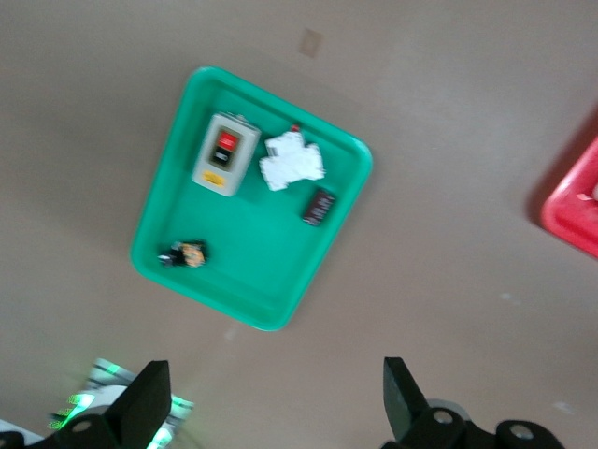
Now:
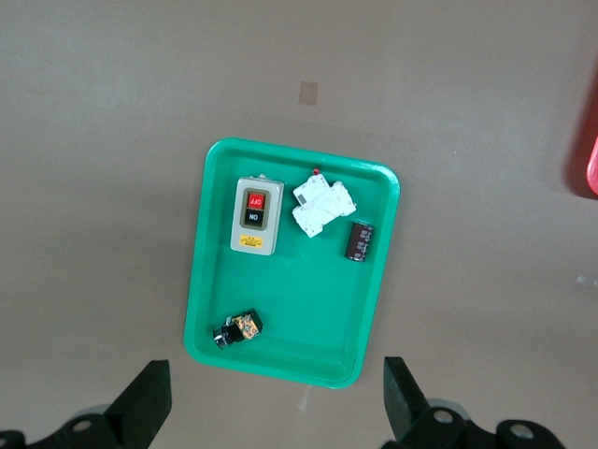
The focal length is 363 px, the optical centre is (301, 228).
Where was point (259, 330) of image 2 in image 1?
[204, 261]
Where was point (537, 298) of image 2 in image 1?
[462, 302]
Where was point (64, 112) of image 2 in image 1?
out of view
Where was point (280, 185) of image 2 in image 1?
[256, 132]
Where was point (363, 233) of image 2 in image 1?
[323, 201]
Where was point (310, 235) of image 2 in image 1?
[273, 188]
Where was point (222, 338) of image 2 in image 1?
[169, 259]
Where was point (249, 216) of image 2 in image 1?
[216, 154]
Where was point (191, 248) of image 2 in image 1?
[155, 166]
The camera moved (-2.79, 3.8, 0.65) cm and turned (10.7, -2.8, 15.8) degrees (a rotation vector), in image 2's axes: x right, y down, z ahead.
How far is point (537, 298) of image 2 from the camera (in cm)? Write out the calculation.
Same point in image 1: (462, 302)
Lens distortion: small
Without the rotation = (462, 302) rotated by (-10.7, 2.8, -15.8) degrees = (517, 324)
Disparity in y = 324 − 298 = 26 px
Pixels from centre = 324 − 228 = 96 px
Depth = (focal length × move down − pixels from centre × move ahead) ÷ disparity = (363 × 3.8 − 96 × 0.65) ÷ 26 = (1379.4 − 62.4) ÷ 26 = 1317 ÷ 26 = 50.7 cm
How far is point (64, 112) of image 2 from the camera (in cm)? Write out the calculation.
Same point in image 1: out of view, so can't triangulate
Depth by eye ≈ 51.0 cm
